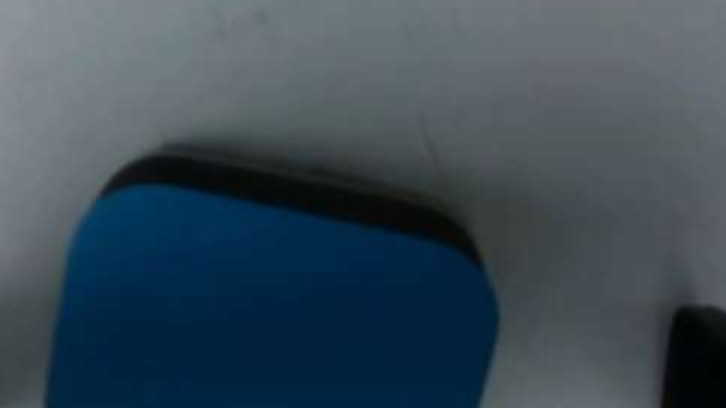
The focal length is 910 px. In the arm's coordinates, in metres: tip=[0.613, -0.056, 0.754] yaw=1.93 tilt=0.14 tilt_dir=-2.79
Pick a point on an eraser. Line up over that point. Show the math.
Eraser: pixel (275, 338)
Going straight down, the gripper lands at: (310, 358)
Error right in the image ≈ -0.005 m
Error up in the image ≈ 0.005 m
Image right, in the arm's axes = (cos(yaw), sin(yaw)) = (cos(1.93), sin(1.93)) = (-0.352, 0.936)
Image up, in the arm's axes = (-sin(yaw), cos(yaw)) = (-0.936, -0.352)
Move = error right × image right + error up × image up = -0.005 × (-0.352, 0.936) + 0.005 × (-0.936, -0.352) = (-0.003, -0.006) m
New position = tip + move = (0.613, -0.056) + (-0.003, -0.006) = (0.610, -0.062) m
Length of the move = √((-0.003)² + (-0.006)²) = 0.007 m
Lined up to begin with (within 0.02 m)? 0.007 < 0.02, so yes
